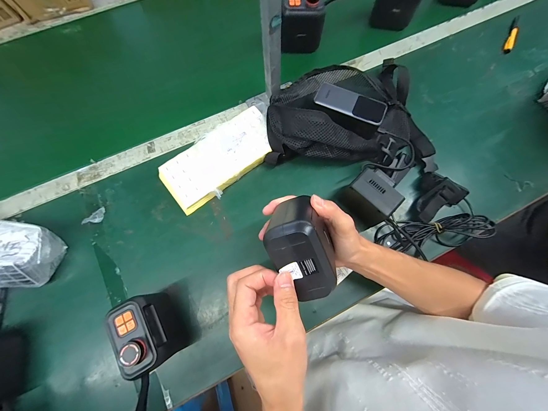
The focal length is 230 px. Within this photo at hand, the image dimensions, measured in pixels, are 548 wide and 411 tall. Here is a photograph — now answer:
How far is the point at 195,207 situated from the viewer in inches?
16.08

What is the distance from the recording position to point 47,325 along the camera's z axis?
357mm

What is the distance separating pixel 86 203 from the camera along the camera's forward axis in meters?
0.417

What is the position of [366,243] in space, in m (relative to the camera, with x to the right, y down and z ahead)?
(0.119, 0.049, 0.300)

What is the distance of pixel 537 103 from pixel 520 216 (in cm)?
29.3

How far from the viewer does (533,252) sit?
1.913 ft

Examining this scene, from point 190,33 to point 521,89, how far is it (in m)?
0.839

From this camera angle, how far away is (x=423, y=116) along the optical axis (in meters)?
0.489

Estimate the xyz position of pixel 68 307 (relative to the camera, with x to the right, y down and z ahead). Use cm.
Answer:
(-32.3, 16.0, 36.6)

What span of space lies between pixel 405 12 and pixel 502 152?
0.367 meters

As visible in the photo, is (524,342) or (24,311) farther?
(24,311)

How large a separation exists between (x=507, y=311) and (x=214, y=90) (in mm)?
855

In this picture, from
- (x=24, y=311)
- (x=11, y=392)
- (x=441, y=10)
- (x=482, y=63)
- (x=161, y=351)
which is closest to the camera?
(x=161, y=351)

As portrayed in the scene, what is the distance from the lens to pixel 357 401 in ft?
0.955

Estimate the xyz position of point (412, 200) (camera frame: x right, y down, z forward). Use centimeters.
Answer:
(25.5, -1.0, 42.8)

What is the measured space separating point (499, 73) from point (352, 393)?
69.6 cm

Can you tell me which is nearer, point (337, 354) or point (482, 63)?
point (337, 354)

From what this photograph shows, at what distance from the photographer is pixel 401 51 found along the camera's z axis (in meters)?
0.537

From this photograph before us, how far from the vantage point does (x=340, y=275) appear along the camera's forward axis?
0.386 m

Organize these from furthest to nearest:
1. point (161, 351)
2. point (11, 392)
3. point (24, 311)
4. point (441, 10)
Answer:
point (441, 10) → point (24, 311) → point (11, 392) → point (161, 351)

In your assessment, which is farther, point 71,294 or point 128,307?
point 71,294

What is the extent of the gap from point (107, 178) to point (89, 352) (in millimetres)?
285

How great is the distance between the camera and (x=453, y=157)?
1.537 ft
